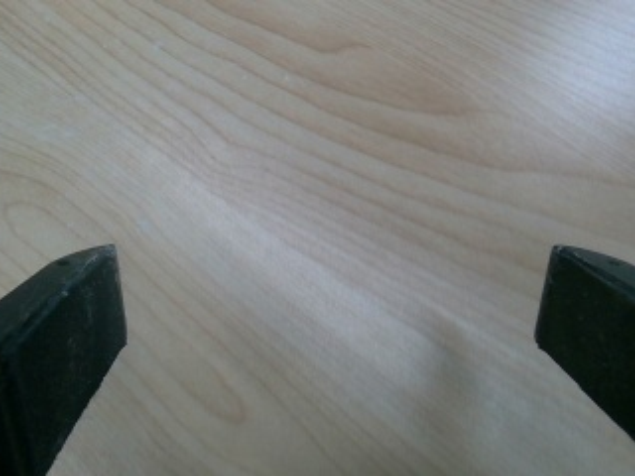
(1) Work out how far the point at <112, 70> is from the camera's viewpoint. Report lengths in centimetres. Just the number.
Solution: 16.1
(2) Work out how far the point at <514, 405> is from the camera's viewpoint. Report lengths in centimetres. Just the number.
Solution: 11.8
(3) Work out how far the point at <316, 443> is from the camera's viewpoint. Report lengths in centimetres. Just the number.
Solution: 11.2
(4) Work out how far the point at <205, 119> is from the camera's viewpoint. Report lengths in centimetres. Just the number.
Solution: 15.2
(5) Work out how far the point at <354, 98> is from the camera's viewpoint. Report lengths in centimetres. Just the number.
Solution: 15.8
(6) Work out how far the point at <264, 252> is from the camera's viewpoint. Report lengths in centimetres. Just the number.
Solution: 13.3
